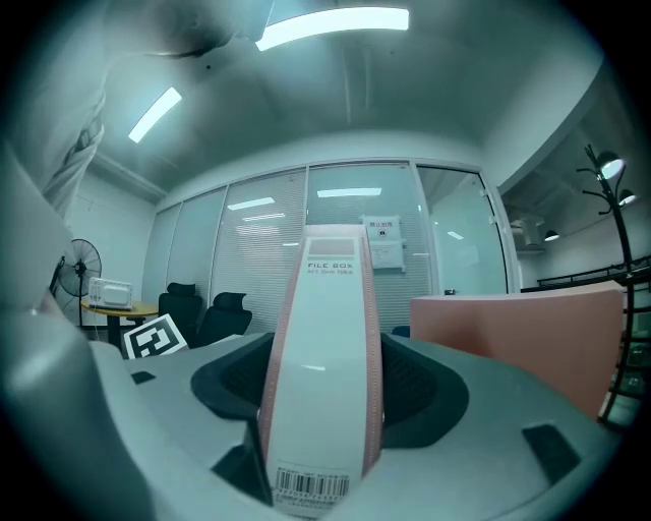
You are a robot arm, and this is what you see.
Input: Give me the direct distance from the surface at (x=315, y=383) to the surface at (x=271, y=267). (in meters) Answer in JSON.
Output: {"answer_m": 1.43}
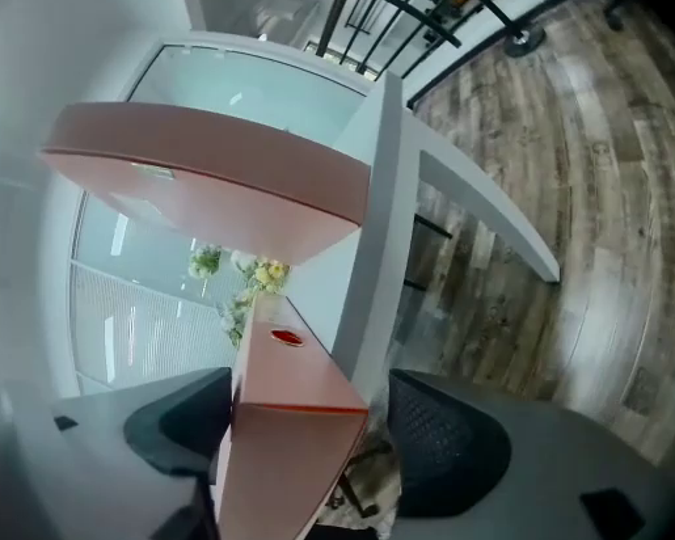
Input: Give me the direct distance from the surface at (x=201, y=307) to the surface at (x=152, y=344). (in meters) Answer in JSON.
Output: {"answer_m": 0.55}
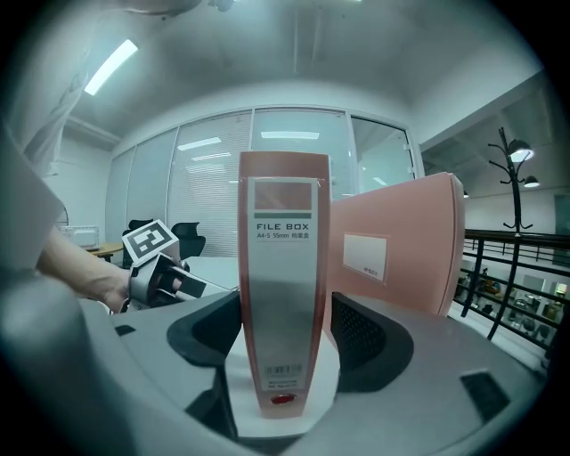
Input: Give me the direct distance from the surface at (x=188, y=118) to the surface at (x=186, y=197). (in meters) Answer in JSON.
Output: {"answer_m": 1.21}
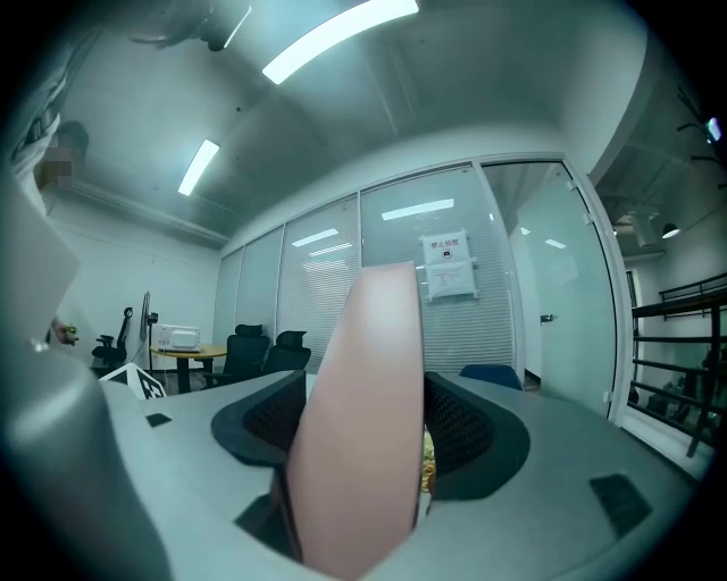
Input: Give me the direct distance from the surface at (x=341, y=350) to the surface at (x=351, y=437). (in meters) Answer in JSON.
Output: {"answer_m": 0.05}
